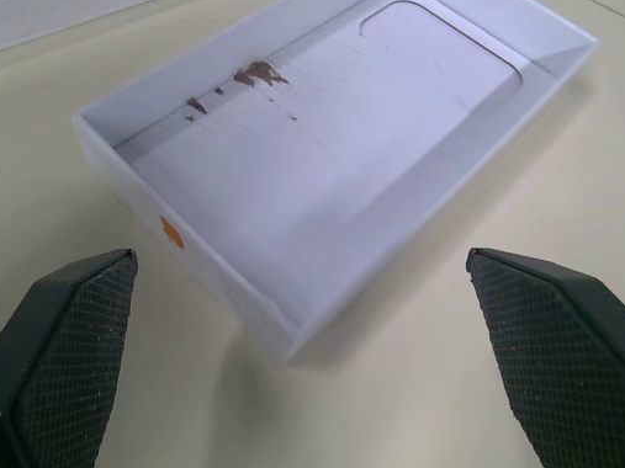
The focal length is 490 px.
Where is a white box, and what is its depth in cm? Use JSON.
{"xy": [413, 60], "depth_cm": 23.2}
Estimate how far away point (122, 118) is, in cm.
18.2
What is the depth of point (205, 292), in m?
0.16
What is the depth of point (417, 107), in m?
0.21
